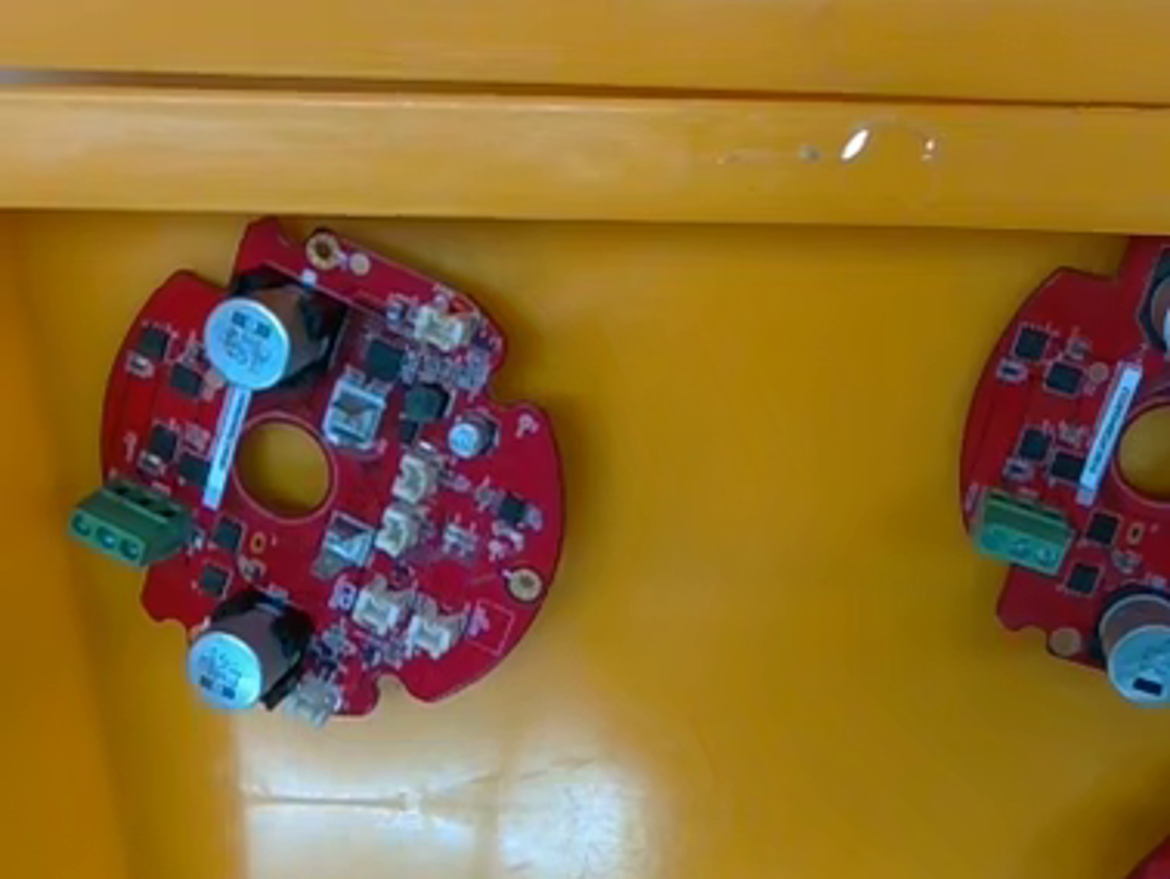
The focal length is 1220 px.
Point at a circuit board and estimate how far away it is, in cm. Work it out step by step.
Pixel: (410, 558)
Opposite edges: (126, 340), (540, 606)
Size in the image = √((540 − 126)² + (606 − 340)²) = 492 px
True size ≈ 9.1 cm
Distance from the camera = focal length × true size ÷ size in the image = 1220 × 9.1 ÷ 492 = 22.6 cm
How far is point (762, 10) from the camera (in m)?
0.14
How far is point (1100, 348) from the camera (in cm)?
21.9
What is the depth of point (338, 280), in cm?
21.4
